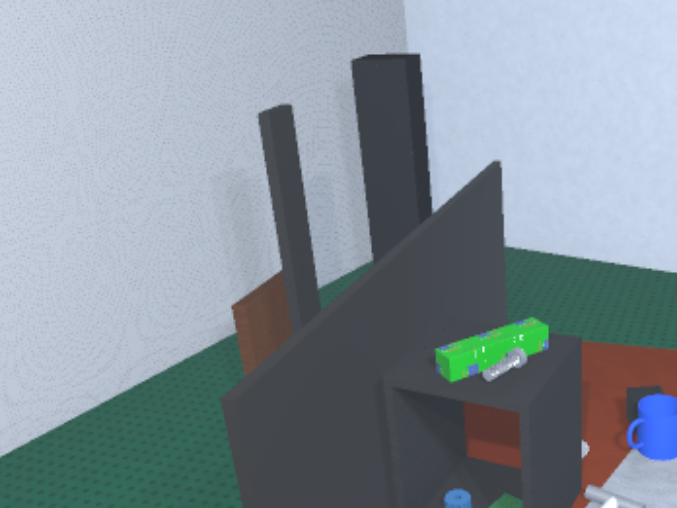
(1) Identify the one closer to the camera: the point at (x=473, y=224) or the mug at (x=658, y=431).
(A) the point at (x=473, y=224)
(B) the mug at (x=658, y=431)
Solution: (B)
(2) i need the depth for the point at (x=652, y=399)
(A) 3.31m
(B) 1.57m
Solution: (B)
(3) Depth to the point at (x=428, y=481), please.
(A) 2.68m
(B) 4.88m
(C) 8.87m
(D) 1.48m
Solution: (D)
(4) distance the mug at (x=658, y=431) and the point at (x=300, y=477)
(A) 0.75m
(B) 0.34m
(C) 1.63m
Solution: (A)
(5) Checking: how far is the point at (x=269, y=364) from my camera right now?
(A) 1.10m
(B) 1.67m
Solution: (A)
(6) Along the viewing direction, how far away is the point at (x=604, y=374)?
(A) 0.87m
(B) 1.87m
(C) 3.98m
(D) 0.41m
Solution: (B)
